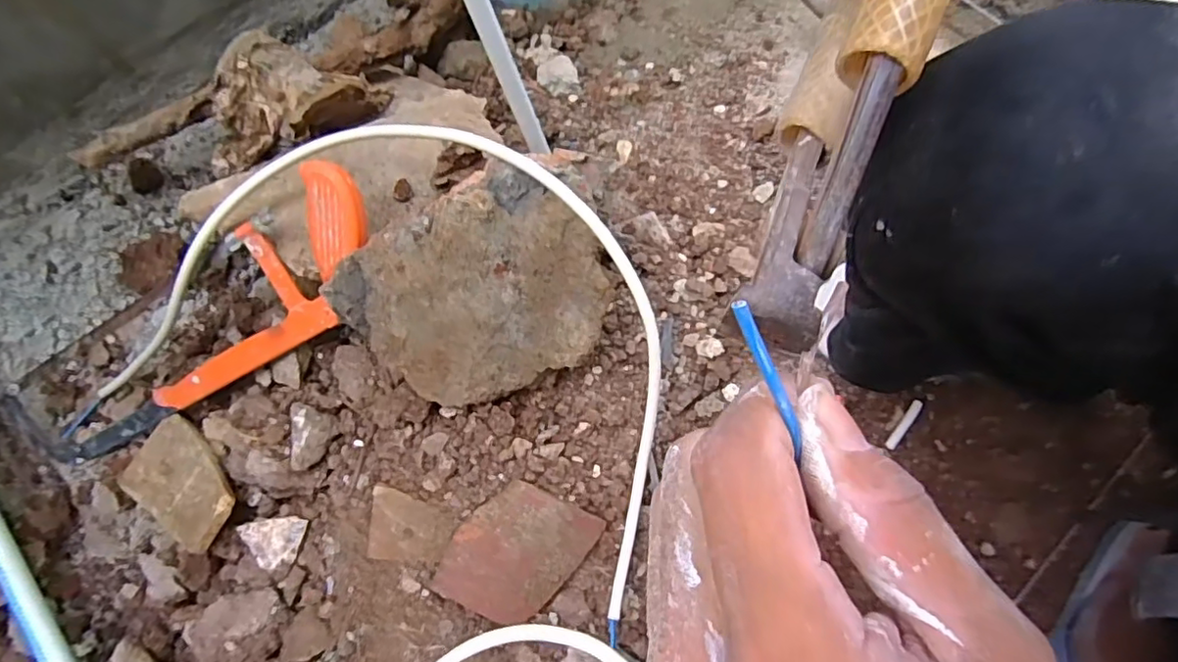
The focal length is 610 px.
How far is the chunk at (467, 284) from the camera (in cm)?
45.0
